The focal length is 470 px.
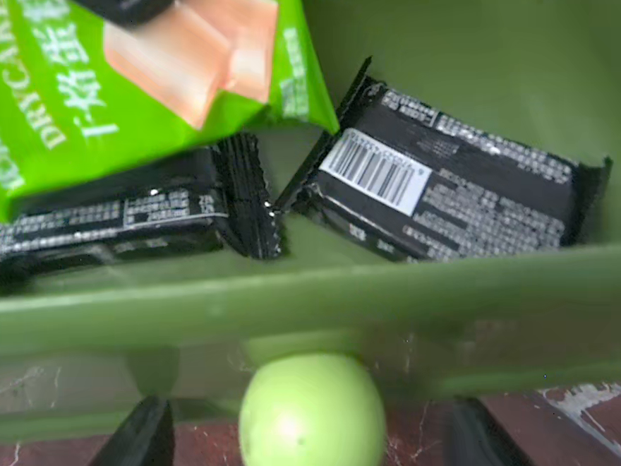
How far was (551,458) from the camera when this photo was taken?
242mm

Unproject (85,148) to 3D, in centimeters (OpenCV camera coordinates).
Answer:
(-4.5, -1.6, 9.4)

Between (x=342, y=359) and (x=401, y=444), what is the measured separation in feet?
0.592

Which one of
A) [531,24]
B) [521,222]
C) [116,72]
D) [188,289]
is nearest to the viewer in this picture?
[188,289]

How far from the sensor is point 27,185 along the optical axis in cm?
9.7

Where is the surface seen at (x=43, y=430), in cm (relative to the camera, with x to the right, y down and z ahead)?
(-6.0, 4.0, 11.5)

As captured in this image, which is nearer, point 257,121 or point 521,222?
point 257,121

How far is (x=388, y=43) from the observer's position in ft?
0.527

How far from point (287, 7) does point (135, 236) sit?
2.54 inches

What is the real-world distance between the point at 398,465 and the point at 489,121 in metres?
0.162

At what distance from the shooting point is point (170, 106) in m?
0.091

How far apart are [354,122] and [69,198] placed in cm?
7.8

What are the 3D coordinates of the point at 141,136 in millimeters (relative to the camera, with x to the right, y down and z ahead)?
(-34, -18, 94)

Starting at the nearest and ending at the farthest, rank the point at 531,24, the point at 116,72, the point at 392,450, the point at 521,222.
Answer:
the point at 116,72 < the point at 521,222 < the point at 531,24 < the point at 392,450

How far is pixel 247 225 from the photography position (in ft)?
0.416

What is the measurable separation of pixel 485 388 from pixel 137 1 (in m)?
0.110

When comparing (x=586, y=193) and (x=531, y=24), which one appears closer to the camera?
(x=586, y=193)

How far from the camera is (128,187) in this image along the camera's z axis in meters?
0.123

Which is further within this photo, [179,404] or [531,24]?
[531,24]

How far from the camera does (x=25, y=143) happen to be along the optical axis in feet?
0.302

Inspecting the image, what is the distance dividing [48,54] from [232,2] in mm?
35

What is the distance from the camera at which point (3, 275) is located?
0.399 ft

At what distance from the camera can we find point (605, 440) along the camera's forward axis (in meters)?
0.246
